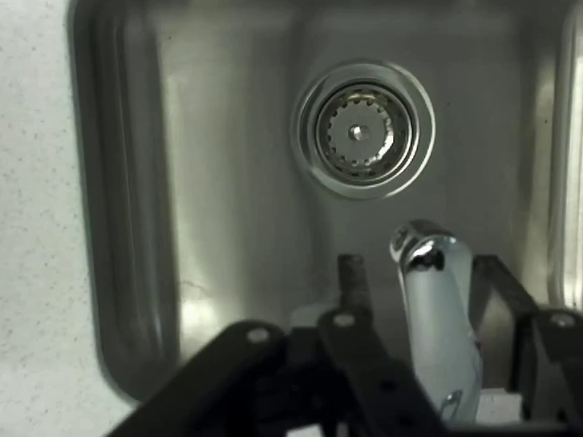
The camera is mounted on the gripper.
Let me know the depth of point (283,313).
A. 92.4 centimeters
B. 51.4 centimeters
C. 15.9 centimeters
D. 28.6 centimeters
B.
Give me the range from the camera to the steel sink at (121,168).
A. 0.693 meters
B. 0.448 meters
B.
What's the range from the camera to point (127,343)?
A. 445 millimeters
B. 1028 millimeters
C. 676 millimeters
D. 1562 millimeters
A.
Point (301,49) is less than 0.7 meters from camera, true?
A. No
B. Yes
B.
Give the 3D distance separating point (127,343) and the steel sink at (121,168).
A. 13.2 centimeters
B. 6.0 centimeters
A.
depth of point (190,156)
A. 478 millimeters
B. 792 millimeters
A.
